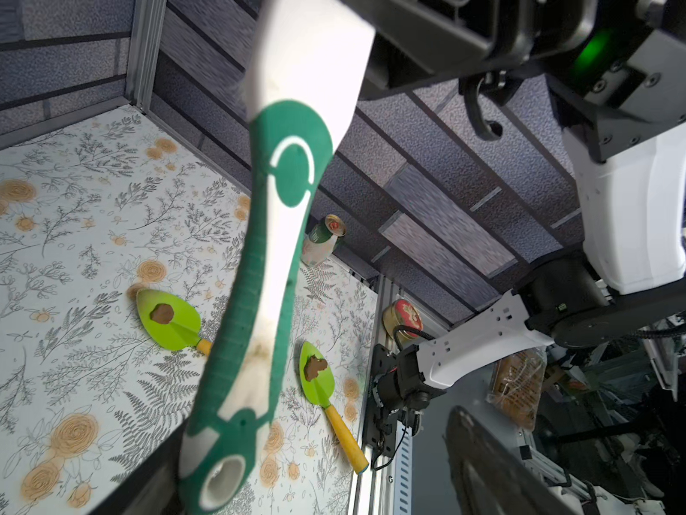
Relative to the camera, the surface at (x=277, y=41) sits at a depth of 68 mm.
Straight-line distance, the surface at (x=86, y=206) to the surface at (x=55, y=282): 131 mm.
Relative to the camera, the surface at (x=55, y=282) sits at a depth of 357 mm.
Of the surface at (x=427, y=305) and the surface at (x=131, y=440), the one in front from the camera's view is the surface at (x=131, y=440).
